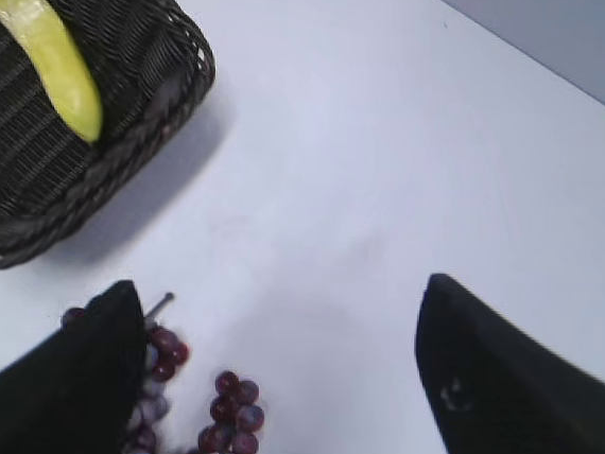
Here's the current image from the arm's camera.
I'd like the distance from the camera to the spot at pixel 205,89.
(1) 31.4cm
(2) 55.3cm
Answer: (1)
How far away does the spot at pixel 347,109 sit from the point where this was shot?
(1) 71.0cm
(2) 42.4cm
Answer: (2)
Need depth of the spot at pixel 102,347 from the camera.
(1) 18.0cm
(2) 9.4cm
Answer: (2)
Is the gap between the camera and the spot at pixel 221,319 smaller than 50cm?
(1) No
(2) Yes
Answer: (2)
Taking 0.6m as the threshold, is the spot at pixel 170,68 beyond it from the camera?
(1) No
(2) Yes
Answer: (1)
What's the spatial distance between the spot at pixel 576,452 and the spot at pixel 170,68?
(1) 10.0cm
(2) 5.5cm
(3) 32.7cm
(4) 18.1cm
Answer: (3)
